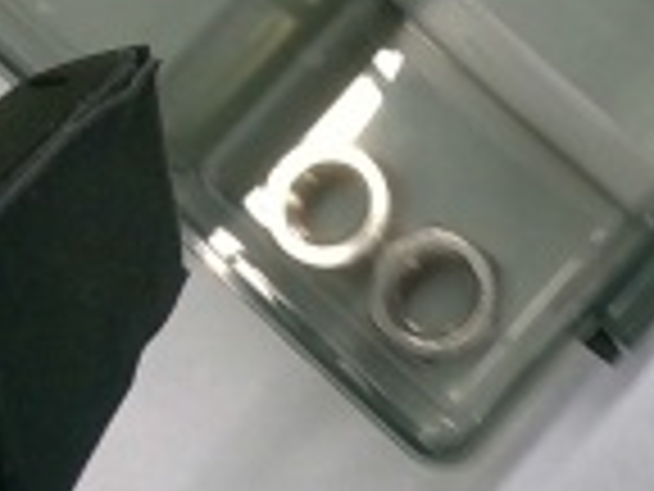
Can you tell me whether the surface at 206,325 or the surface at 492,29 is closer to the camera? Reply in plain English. Between the surface at 206,325 and the surface at 492,29, the one closer to the camera is the surface at 492,29.
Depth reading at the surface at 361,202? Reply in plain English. The camera is separated from the surface at 361,202 by 0.174 m.
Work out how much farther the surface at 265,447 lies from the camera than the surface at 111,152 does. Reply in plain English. The distance from the camera to the surface at 265,447 minus the distance to the surface at 111,152 comes out to 0.083 m.
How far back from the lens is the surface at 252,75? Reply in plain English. Looking through the camera, the surface at 252,75 is about 0.170 m away.
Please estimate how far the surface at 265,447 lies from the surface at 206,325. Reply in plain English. The surface at 206,325 lies at a distance from the surface at 265,447 of about 0.024 m.
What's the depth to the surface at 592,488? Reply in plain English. The surface at 592,488 is at a depth of 0.165 m.
